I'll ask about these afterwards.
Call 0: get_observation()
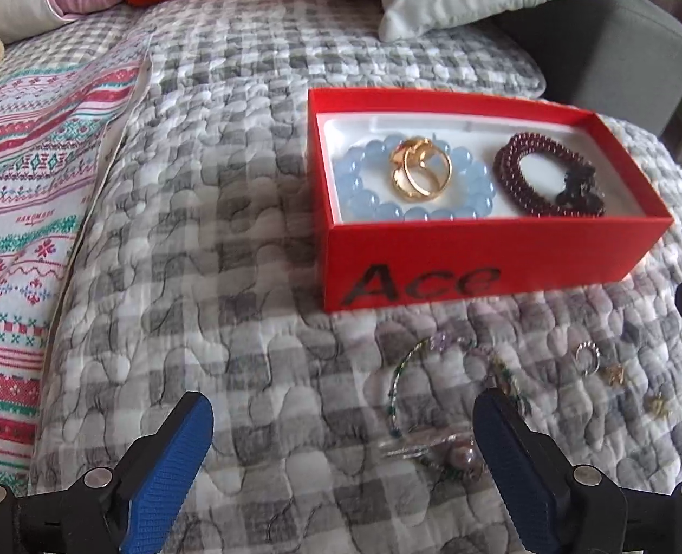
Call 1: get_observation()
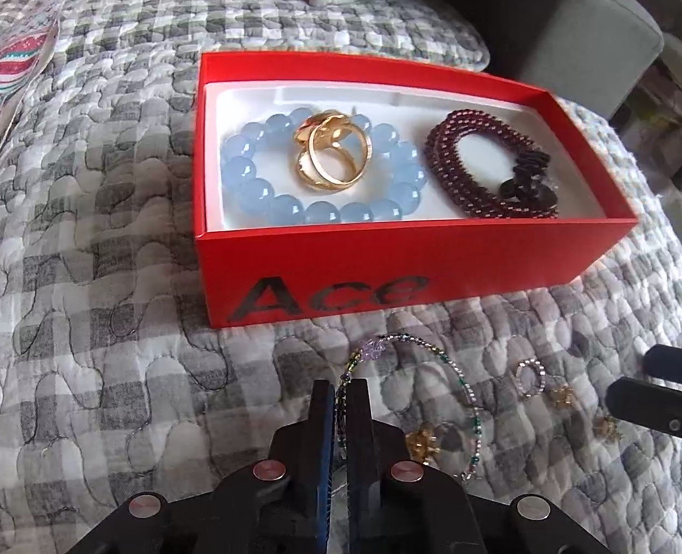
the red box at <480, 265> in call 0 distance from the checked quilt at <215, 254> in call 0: 13cm.
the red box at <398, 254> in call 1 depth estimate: 12cm.
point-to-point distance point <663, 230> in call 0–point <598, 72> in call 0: 28cm.
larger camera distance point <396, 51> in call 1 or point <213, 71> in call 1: Point <396, 51> in call 1.
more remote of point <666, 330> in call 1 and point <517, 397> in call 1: Point <666, 330> in call 1.
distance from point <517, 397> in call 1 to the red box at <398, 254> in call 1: 9cm.
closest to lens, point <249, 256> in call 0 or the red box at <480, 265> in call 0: The red box at <480, 265> in call 0.
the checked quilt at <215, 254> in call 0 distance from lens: 19cm.
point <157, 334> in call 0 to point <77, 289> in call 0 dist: 7cm.
